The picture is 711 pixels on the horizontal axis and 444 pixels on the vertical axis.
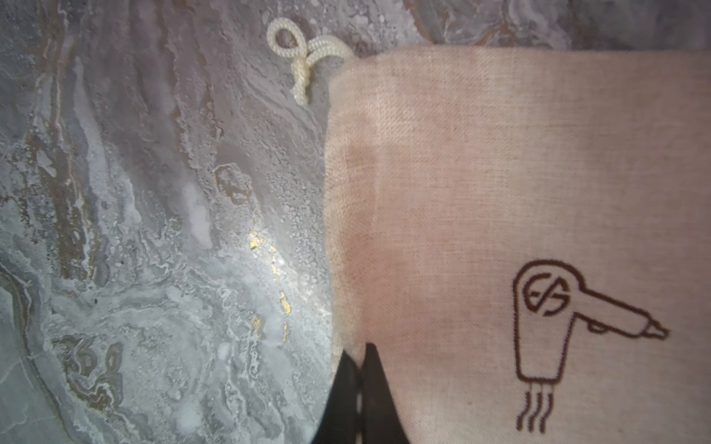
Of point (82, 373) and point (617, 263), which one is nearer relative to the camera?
point (617, 263)

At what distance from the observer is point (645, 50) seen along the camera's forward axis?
9.6 cm

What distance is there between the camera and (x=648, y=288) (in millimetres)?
105

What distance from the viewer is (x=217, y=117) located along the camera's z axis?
123 millimetres

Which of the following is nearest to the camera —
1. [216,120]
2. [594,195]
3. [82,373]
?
[594,195]

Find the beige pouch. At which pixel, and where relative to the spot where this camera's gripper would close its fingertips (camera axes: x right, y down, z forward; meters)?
(481, 192), offset (0.053, -0.061, 0.011)

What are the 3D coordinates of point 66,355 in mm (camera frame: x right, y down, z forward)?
(-178, 79, 153)

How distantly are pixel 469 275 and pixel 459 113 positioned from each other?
2.58 inches

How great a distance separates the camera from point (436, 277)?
0.371ft

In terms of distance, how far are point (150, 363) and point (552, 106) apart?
238 mm

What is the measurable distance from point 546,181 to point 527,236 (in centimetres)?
2.3

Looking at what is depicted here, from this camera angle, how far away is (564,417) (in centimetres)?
11.4

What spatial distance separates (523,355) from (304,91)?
152mm

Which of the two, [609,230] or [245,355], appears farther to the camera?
[245,355]

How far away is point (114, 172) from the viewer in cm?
13.5

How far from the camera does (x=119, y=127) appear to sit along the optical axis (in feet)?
0.431

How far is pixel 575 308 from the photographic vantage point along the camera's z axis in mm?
109

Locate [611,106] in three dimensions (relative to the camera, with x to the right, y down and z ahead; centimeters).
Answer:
(10.1, -4.1, 9.9)
